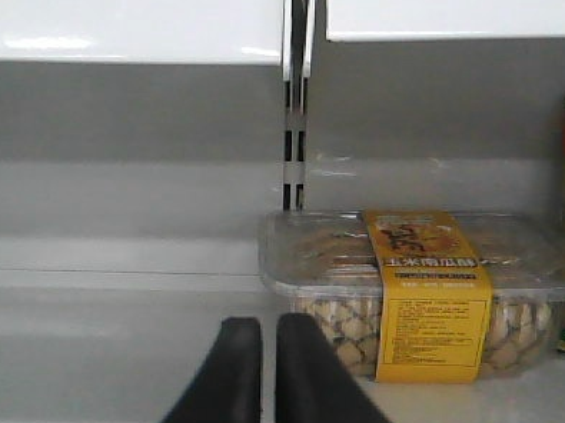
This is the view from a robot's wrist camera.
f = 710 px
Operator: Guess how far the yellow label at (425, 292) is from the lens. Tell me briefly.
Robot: The yellow label at (425, 292) is at a depth of 490 millimetres.
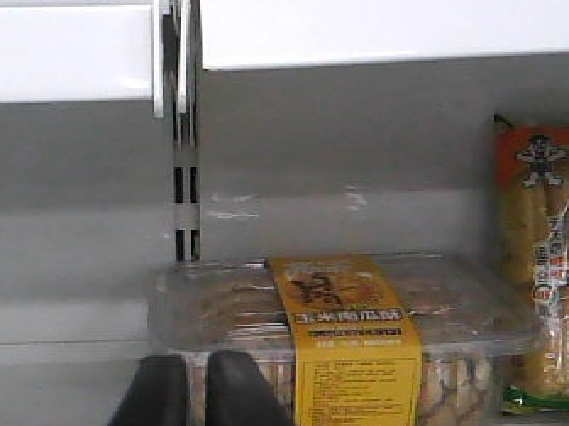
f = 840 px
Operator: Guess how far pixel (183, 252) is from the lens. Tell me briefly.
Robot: Pixel (183, 252) is at a depth of 643 millimetres.
